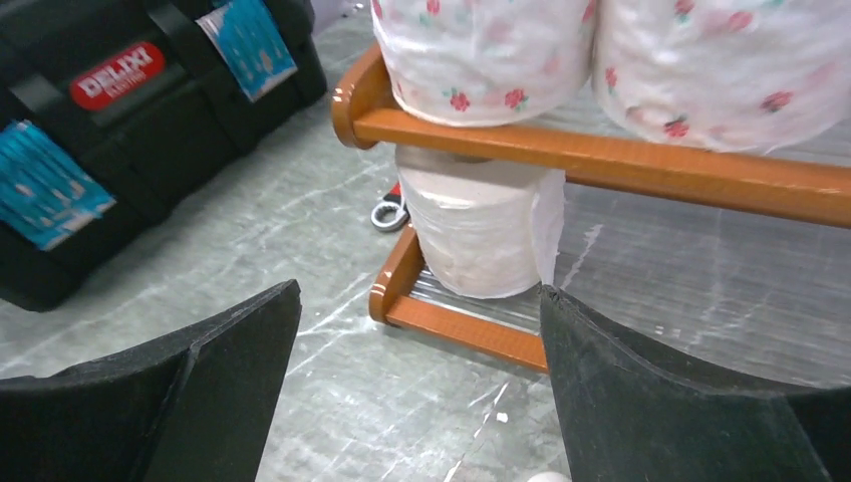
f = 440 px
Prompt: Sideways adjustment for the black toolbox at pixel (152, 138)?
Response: Close to 254 millimeters to the left.

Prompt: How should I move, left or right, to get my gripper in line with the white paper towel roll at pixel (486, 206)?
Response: I'd say right.

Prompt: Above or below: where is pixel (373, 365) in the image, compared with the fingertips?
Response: Pixel (373, 365) appears below the fingertips in the image.

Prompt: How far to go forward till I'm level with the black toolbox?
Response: Approximately 243 millimeters.

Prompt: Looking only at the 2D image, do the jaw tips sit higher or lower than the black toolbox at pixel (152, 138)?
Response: In the 2D image, the jaw tips appear lower than the black toolbox at pixel (152, 138).

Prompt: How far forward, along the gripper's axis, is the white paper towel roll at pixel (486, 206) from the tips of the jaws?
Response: Approximately 82 millimeters.

